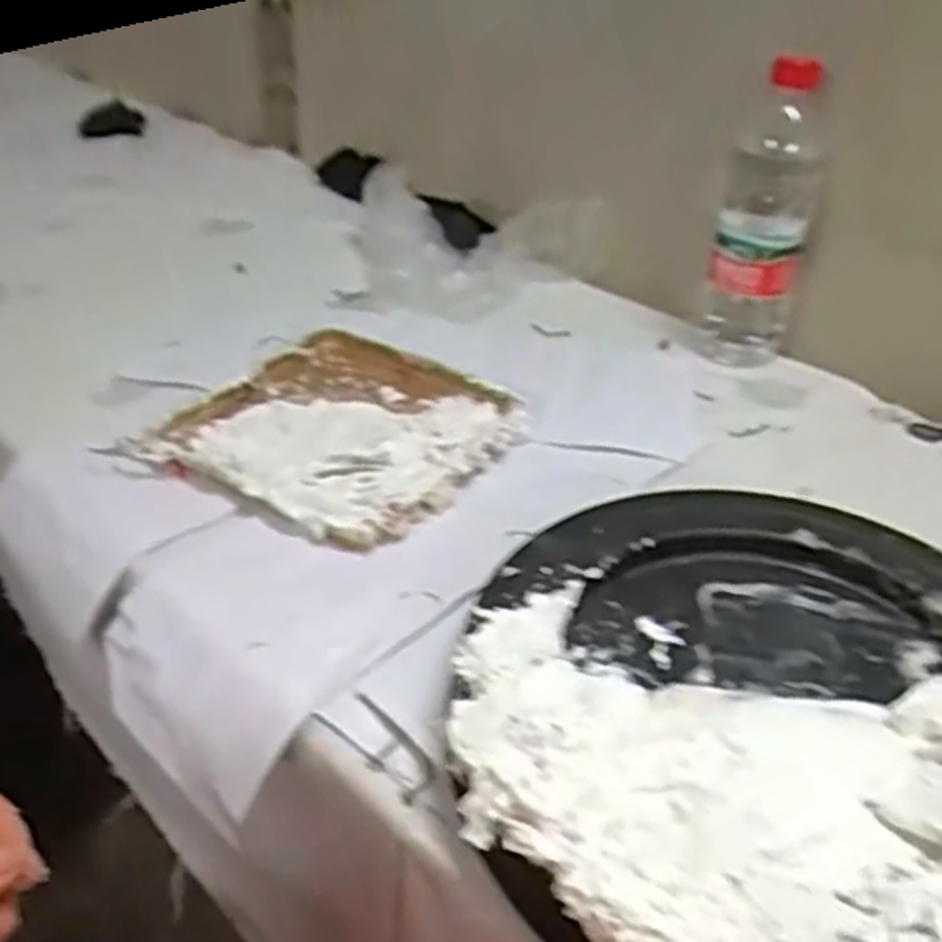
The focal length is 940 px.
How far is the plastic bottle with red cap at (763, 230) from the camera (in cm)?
71.4
